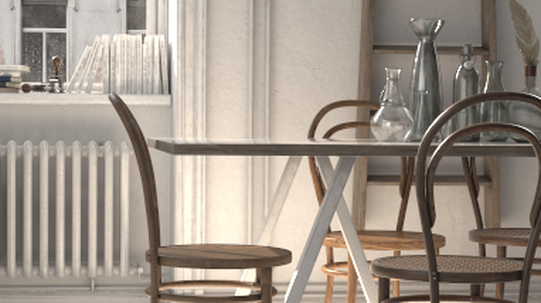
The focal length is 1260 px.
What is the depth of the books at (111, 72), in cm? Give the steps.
Endpoints: (110, 45), (110, 94)
True size ≈ 20.0 cm
Apparent size = 94 − 45 = 49 px
Distance = focal length × true size ÷ apparent size = 1260 × 20.0 ÷ 49 = 514.3 cm
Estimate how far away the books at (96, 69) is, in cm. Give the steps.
Endpoints: (97, 37), (95, 93)
True size ≈ 23.0 cm
Apparent size = √((97 − 95)² + (93 − 37)²) = 56 px
Distance = focal length × true size ÷ apparent size = 1260 × 23.0 ÷ 56 = 517.5 cm
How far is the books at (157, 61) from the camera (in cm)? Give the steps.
Endpoints: (157, 35), (159, 94)
True size ≈ 24.7 cm
Apparent size = √((159 − 157)² + (94 − 35)²) = 59 px
Distance = focal length × true size ÷ apparent size = 1260 × 24.7 ÷ 59 = 527.5 cm
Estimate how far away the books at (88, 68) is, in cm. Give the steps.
Endpoints: (97, 36), (79, 93)
True size ≈ 24.5 cm
Apparent size = √((97 − 79)² + (93 − 36)²) = 60 px
Distance = focal length × true size ÷ apparent size = 1260 × 24.5 ÷ 60 = 514.5 cm
